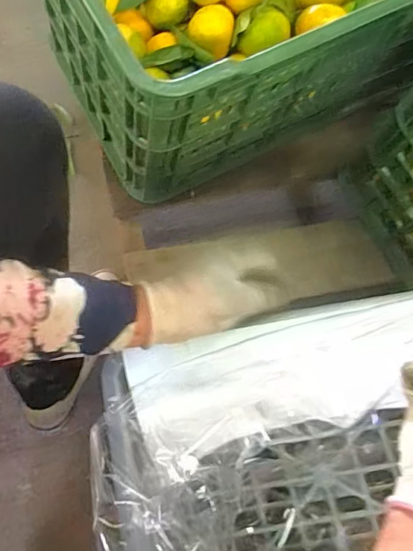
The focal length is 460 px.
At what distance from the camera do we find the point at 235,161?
668mm

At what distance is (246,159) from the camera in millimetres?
675

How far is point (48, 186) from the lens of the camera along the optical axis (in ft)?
1.176

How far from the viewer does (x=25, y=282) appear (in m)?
0.329

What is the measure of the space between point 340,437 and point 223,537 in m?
0.164

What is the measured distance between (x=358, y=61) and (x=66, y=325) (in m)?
0.478

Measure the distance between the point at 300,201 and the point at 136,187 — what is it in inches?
12.60

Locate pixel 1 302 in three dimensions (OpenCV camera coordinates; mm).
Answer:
(-146, 16, 312)

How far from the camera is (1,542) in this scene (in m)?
0.659

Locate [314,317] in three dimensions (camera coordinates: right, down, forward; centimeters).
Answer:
(10.0, 3.1, 52.0)

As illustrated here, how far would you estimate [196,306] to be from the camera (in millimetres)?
384

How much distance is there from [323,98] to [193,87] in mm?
311

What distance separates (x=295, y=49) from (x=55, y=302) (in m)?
0.312

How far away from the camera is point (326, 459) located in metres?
0.591

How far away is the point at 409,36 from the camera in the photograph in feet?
1.891

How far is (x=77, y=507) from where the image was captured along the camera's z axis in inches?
27.07

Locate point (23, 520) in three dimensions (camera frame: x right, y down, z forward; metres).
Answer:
(-0.260, 0.319, 0.671)
